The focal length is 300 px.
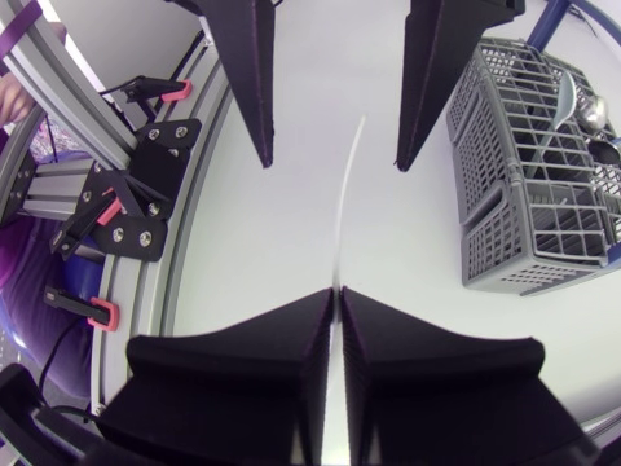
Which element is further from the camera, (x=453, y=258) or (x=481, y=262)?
(x=453, y=258)

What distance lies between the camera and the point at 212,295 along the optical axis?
0.881 feet

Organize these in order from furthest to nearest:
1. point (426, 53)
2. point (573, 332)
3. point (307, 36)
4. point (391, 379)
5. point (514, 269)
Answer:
point (307, 36), point (573, 332), point (514, 269), point (426, 53), point (391, 379)

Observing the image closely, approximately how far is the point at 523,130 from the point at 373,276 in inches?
6.88

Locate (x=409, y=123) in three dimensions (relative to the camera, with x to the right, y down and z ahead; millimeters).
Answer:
(39, -43, 106)

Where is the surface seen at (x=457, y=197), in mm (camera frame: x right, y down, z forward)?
(149, -35, 271)

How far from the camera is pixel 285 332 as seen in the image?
0.062m

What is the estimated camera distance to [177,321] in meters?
0.263

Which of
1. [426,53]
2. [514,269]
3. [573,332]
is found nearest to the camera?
[426,53]

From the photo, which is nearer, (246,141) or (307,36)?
(246,141)

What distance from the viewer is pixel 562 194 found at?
140 millimetres

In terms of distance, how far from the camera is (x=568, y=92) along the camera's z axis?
0.395 feet

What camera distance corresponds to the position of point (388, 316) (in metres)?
0.070

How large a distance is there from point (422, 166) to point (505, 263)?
15.6 centimetres

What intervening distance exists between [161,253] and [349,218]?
0.181 meters

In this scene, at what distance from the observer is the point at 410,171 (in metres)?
0.288

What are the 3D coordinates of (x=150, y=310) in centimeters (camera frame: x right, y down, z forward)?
(-14.4, 7.0, 23.0)

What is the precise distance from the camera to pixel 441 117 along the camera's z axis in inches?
12.18

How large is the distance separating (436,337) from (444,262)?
0.735 ft

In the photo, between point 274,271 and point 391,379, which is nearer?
point 391,379

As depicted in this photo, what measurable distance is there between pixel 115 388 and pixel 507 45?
0.496 m

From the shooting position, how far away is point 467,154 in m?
0.241

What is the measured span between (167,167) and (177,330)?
157mm
